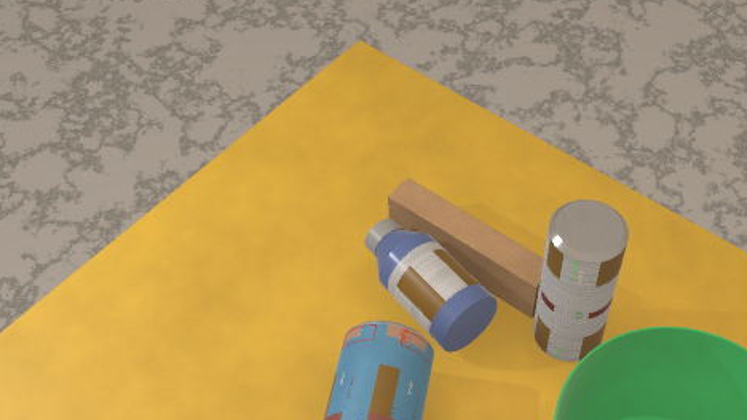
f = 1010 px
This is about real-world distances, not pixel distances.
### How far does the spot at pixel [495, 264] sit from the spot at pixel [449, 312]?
About 61 mm.

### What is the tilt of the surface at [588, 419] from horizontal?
About 72°.

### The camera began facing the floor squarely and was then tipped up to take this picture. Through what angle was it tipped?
About 39°.

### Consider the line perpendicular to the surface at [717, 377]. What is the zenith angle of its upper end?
About 83°.

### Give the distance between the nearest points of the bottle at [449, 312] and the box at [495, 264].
About 5 mm.

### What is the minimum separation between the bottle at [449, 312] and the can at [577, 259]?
About 29 mm.

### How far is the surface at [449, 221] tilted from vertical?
About 89°.

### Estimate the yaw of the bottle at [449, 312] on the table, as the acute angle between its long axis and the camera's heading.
About 34°.

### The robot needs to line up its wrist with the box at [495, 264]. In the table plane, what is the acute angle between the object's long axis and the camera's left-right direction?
About 40°.

